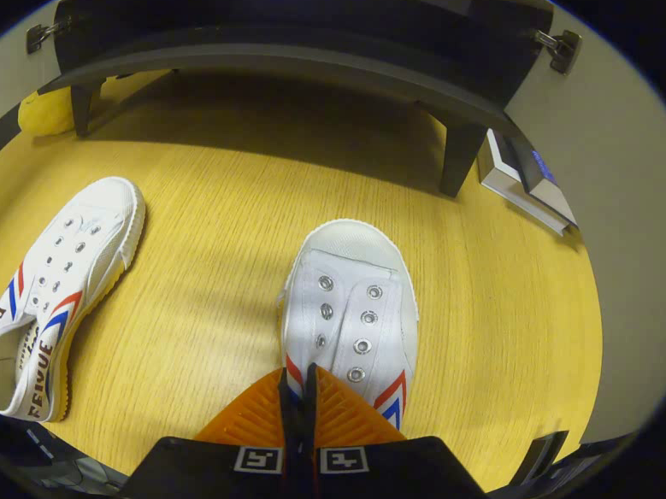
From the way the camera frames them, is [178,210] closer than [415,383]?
No

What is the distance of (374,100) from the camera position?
0.36 meters

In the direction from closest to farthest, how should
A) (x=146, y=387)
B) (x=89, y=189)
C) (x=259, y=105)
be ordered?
(x=146, y=387), (x=89, y=189), (x=259, y=105)

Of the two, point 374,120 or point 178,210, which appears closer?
point 178,210

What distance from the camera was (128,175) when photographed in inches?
8.42

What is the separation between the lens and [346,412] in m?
0.10

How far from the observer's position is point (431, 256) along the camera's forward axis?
233mm

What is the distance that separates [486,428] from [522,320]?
0.13 metres

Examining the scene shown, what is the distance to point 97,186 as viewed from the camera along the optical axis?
15.8cm

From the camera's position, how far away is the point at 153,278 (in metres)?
0.17

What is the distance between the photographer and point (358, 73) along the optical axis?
5.99 inches

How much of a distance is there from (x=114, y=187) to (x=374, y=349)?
0.776 feet

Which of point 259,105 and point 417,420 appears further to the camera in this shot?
point 259,105

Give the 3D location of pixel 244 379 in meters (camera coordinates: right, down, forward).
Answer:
(-0.056, 0.098, 0.153)

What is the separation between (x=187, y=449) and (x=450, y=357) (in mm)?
198

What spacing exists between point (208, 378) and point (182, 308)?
0.06 metres

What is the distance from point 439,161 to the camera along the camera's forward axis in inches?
12.09

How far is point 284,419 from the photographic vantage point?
3.63 inches

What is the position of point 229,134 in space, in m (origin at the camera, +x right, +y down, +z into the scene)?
(-0.111, -0.148, 0.263)

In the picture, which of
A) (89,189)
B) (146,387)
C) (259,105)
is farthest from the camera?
(259,105)

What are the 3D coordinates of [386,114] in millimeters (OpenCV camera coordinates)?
(83, -218, 341)

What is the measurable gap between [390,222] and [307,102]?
0.23 metres

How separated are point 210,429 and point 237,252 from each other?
0.15 metres
